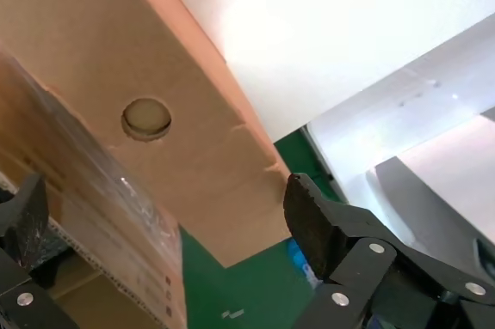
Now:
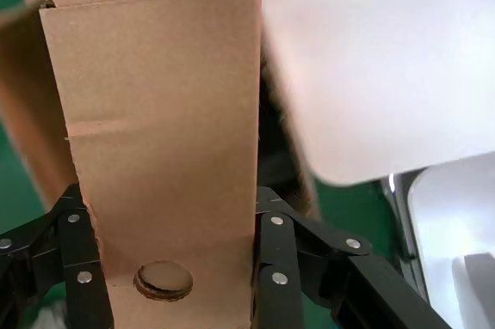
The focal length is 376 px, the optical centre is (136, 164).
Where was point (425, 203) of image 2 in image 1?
[324, 127]
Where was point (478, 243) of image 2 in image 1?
[386, 149]
